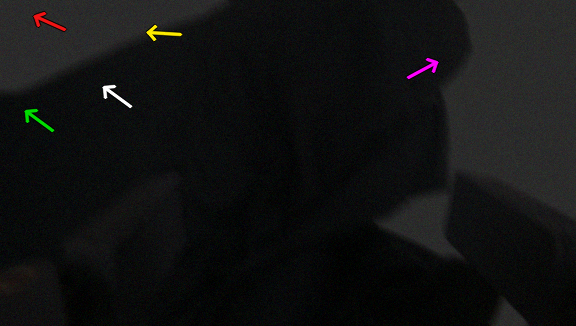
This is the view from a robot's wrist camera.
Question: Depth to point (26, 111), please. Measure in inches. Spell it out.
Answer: Five inches

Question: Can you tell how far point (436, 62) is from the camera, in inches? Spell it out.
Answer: Four inches

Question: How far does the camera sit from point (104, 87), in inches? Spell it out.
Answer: Five inches

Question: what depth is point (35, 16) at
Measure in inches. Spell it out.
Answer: Seven inches

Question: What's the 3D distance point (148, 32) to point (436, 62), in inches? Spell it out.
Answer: Seven inches

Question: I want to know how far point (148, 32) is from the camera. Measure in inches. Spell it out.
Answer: Eight inches

